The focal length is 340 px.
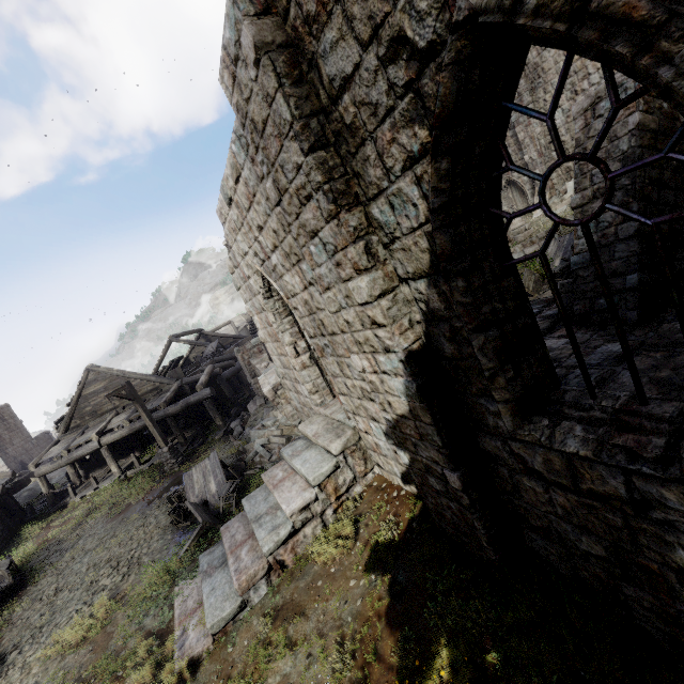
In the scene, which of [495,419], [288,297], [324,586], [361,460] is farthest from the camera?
[361,460]

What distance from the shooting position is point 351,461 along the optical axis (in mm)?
7762

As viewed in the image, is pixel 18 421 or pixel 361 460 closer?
pixel 361 460

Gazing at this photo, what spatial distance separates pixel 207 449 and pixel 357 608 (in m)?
13.0

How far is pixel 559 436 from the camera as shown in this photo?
307 cm

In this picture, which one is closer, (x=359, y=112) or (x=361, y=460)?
(x=359, y=112)

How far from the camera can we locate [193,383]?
2133 centimetres

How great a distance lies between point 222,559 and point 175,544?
3.17m

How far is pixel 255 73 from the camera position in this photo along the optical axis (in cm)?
358

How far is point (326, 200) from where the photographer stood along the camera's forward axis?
143 inches

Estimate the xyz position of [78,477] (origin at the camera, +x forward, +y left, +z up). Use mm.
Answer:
(21531, 16586, -8512)

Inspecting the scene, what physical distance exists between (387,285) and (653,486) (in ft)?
9.17

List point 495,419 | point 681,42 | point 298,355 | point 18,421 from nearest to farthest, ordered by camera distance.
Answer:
point 681,42
point 495,419
point 298,355
point 18,421

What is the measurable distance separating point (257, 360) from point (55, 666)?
1108cm

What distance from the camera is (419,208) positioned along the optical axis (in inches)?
122

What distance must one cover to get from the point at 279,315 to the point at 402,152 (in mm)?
6628

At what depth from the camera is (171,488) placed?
1439cm

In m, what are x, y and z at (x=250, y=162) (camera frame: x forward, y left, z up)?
(5.65, 1.51, 2.96)

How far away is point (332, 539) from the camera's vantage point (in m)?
6.71

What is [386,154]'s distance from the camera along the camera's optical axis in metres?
3.12

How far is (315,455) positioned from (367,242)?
584 centimetres

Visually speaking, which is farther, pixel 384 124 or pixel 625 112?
pixel 625 112

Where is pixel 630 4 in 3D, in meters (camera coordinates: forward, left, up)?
(1.49, -1.25, 1.46)
